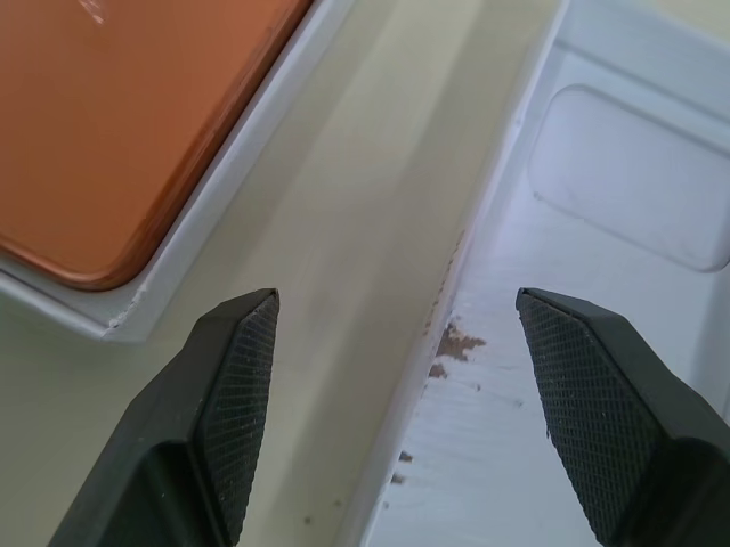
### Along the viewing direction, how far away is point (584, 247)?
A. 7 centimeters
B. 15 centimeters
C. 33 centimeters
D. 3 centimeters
B.

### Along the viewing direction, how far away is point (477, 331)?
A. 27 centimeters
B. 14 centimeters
B.

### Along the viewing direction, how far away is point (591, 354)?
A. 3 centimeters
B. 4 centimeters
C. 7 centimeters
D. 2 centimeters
C.

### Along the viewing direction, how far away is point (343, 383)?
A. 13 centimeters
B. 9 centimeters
A.

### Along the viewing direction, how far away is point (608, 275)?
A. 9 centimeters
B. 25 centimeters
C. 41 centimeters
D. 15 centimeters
D.

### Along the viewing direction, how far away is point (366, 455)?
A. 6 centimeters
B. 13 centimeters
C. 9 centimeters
B.

